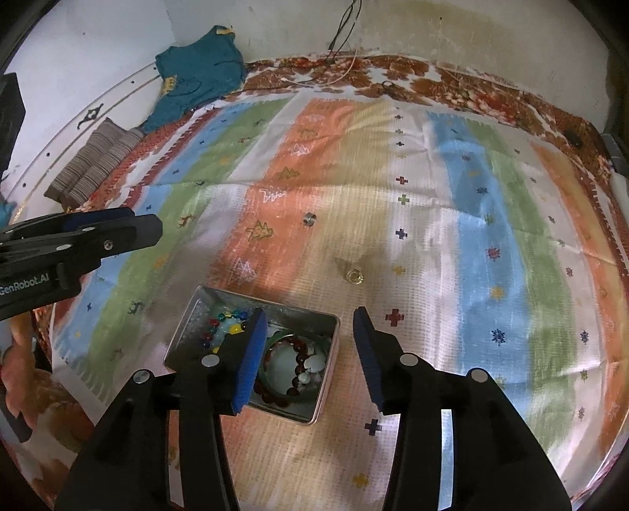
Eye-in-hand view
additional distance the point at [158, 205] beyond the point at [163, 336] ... 14.8 cm
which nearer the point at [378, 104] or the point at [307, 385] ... the point at [307, 385]
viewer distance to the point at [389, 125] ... 45.0 cm
